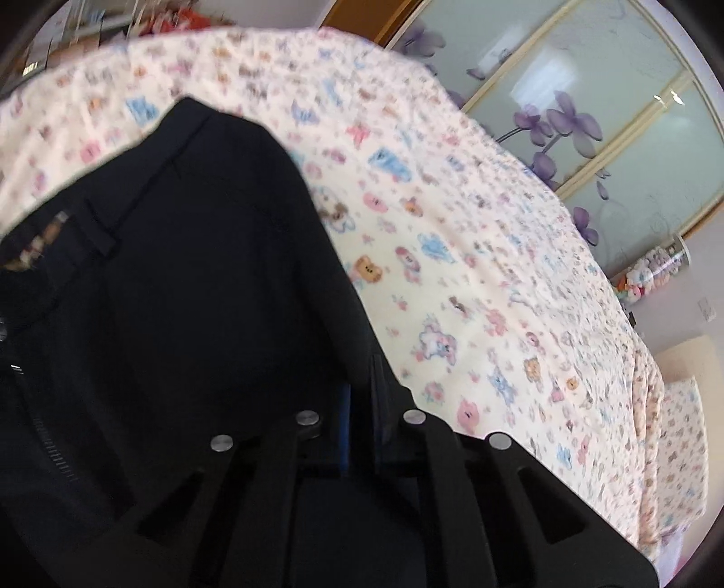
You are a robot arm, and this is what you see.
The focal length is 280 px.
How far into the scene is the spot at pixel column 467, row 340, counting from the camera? 9.0 inches
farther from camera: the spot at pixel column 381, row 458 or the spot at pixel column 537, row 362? the spot at pixel column 537, row 362
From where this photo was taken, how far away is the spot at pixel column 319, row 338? 5.4 inches
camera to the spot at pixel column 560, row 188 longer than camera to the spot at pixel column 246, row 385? yes
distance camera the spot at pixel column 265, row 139 6.8 inches
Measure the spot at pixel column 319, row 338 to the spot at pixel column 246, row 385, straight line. 1.7 inches
